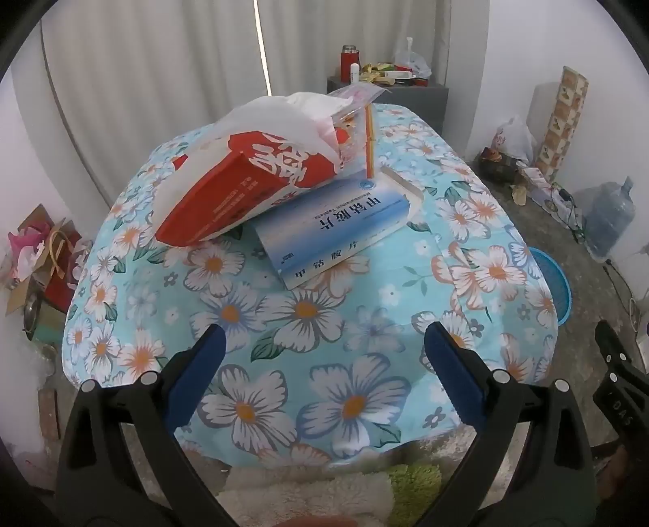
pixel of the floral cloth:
[308, 324]
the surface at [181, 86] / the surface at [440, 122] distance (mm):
1299
